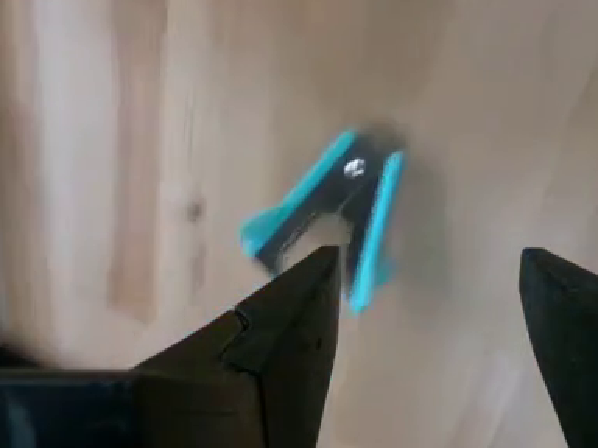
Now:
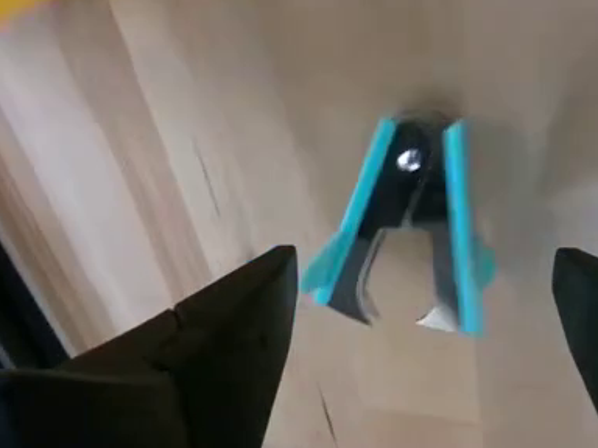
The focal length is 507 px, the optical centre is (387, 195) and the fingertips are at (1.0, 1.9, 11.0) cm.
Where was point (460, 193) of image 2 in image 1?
[383, 205]
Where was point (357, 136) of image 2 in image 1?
[320, 129]
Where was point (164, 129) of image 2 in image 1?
[170, 77]
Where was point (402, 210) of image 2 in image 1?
[337, 202]
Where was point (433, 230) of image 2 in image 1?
[354, 225]
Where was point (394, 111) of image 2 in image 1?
[357, 123]
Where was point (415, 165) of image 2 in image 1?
[359, 171]
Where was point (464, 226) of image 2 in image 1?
[378, 229]
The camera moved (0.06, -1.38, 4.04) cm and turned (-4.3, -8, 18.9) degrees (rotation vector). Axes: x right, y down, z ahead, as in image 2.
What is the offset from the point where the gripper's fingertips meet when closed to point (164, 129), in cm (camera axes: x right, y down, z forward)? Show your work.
Same point in image 1: (170, 77)
Lens distortion: small
Corrected for the turn = (170, 77) rotated by (4.3, 8, -18.9) degrees = (215, 107)
Parallax in x = 215 - 164 = 51 px
Pixels from centre = 215 - 387 = -172 px
Depth = (focal length * move right - pixels from centre * move ahead) / parallax = (507 * 0.06 - (-172) * 4.04) / 51 = (30.42 - (-694.88)) / 51 = 725.3 / 51 = 14.2 cm
Right of the camera = (x - centre x) * depth / focal length = (164 - 387) * 14.2 / 507 = -6.2 cm
Down from the camera = (y - centre y) * depth / focal length = (129 - 195) * 14.2 / 507 = -1.8 cm
From the fingertips = (right, down, depth) - fingertips = (-6.2, -1.8, 14.2) - (1.0, 1.9, 11.0) = (-7.2, -3.7, 3.2) cm
Between the fingers? no
